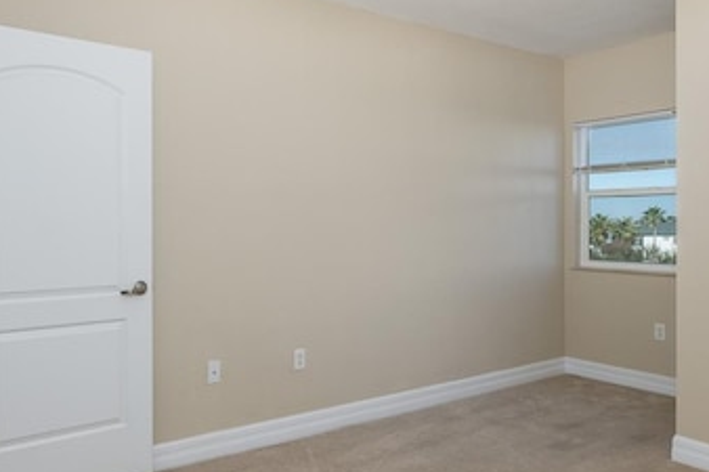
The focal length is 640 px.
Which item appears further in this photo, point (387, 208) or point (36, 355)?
point (387, 208)

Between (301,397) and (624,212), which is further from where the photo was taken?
(624,212)

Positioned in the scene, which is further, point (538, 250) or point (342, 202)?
point (538, 250)

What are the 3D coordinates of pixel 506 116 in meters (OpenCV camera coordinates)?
(1.12, -0.90, 4.85)

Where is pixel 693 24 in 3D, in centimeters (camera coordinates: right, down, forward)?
(170, -107, 334)

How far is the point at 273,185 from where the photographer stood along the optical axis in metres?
3.58

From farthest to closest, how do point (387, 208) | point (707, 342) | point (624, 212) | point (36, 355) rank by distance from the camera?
point (624, 212)
point (387, 208)
point (707, 342)
point (36, 355)

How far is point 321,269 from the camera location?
3.81 meters

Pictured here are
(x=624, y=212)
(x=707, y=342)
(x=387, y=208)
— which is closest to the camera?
(x=707, y=342)

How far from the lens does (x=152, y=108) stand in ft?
10.0

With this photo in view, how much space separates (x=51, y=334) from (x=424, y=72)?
9.37ft

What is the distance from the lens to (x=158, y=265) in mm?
3158

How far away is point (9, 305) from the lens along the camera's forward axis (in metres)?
2.58

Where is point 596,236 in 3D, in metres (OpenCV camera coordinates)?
(1.92, 0.00, 5.25)

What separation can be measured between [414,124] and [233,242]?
1.55 metres

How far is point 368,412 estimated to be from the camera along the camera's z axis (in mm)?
3994

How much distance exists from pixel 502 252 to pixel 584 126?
132cm

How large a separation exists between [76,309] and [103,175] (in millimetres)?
610

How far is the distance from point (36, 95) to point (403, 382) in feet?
9.14

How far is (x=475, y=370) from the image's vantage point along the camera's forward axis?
4653 mm

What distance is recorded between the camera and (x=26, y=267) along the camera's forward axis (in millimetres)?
2617

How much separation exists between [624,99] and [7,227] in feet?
13.9

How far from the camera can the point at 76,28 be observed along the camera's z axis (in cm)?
290
